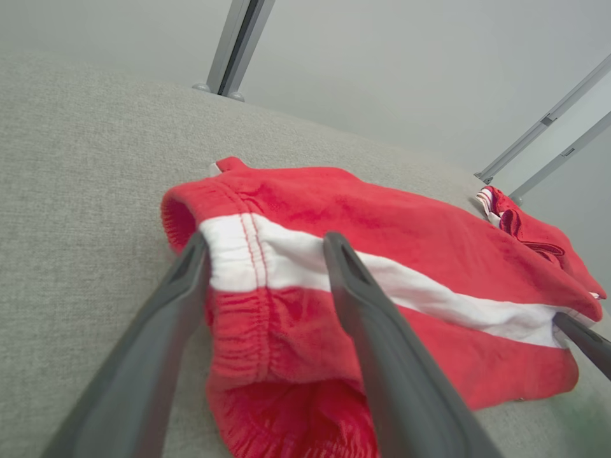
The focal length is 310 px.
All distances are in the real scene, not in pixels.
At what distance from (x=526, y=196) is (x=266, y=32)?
1134mm

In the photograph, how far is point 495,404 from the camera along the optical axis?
0.20 m

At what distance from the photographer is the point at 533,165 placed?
1.18m

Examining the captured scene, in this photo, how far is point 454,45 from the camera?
0.74 meters

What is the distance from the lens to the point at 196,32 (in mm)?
513

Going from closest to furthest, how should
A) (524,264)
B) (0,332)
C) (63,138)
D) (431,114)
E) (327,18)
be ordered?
1. (0,332)
2. (63,138)
3. (524,264)
4. (327,18)
5. (431,114)

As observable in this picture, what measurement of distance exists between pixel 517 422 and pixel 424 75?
30.40 inches

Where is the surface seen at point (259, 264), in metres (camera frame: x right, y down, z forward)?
(-0.016, 0.013, 0.112)

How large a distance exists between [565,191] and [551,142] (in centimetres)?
17.7

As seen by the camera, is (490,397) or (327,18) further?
(327,18)

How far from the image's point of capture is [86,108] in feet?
0.69

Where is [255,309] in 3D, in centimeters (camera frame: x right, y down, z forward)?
(-1.7, 2.8, 10.9)

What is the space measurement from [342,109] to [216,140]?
1.896ft

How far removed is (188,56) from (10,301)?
553 mm

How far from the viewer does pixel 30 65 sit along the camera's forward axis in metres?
0.22

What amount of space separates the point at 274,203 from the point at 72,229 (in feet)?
0.34

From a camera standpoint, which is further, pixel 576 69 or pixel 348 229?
pixel 576 69

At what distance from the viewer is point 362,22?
2.034ft

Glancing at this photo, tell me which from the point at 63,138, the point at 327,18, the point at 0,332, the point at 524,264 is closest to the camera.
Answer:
the point at 0,332

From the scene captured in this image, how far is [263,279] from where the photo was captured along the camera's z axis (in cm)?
11.1

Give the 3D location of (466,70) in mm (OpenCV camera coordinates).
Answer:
(414, -407, 811)

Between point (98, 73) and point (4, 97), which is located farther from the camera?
point (98, 73)

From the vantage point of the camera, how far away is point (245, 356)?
107 mm
